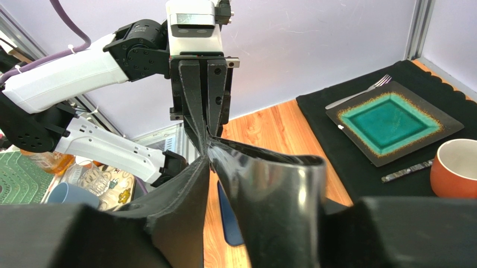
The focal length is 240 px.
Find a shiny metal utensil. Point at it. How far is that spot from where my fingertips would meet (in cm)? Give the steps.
Where the fingertips would meet: pixel (234, 160), depth ≈ 14.9 cm
Shiny metal utensil: pixel (386, 78), depth ≈ 67.8 cm
Forward = object depth − fingertip depth = 67.8 − 14.9 = 52.9 cm
Right of the fingertips ≈ 43.1 cm
Down from the fingertips ≈ -17.2 cm
Total distance = √(forward² + right² + down²) = √(52.9² + 43.1² + (-17.2)²) = 70.4 cm
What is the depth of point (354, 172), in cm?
53.2
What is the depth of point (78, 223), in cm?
4.0
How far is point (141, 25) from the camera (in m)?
0.330
